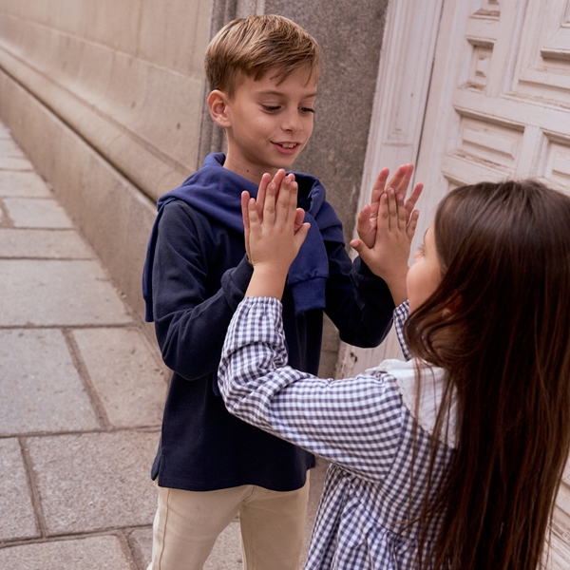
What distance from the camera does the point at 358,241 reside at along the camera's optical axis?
1.69 metres

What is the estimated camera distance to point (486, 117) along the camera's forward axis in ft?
8.86

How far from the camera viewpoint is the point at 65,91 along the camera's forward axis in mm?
7469

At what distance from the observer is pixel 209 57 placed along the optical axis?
185 centimetres

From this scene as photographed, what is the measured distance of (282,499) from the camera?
6.24 feet

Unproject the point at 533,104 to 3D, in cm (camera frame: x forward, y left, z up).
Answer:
(246, -80, 58)

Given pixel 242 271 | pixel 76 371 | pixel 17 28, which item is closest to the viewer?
pixel 242 271

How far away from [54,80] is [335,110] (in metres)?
5.85

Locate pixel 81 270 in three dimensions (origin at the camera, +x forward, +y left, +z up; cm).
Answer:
(543, 145, 10)

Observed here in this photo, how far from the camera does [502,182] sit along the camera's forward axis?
1.29m

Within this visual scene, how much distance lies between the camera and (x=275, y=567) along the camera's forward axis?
1983mm

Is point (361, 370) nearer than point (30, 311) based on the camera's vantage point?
Yes

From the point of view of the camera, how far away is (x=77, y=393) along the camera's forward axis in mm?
3715

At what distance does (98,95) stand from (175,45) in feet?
7.44

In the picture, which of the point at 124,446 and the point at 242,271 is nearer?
the point at 242,271

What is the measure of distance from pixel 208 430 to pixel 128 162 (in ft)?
11.4

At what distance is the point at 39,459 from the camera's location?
3127 millimetres

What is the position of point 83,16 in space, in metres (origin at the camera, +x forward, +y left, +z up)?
(6.93, 1.83, 2.43)

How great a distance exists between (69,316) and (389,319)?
320cm

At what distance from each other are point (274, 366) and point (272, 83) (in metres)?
0.69

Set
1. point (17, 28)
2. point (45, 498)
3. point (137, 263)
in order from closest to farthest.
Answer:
point (45, 498) → point (137, 263) → point (17, 28)

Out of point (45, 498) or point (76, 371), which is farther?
point (76, 371)

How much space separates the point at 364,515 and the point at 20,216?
578 cm
